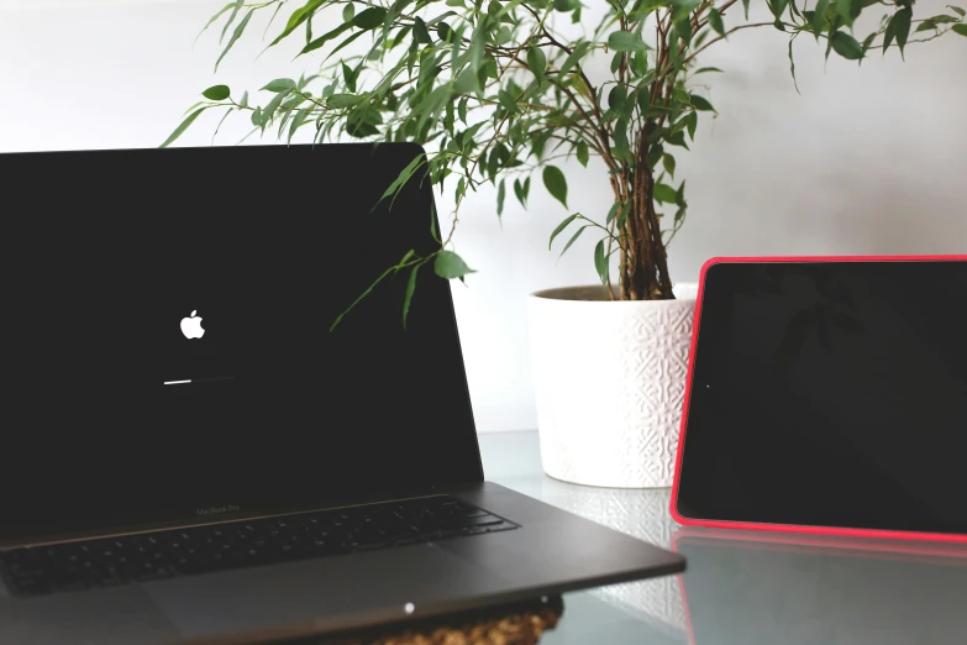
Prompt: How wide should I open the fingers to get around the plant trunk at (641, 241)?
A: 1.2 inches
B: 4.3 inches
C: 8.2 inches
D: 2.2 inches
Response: A: 1.2 inches

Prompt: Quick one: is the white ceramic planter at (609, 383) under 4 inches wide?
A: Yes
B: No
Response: B: No

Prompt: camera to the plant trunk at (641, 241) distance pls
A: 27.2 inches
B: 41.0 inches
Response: B: 41.0 inches

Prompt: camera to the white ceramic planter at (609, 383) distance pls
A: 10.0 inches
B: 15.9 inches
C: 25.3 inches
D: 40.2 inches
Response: D: 40.2 inches

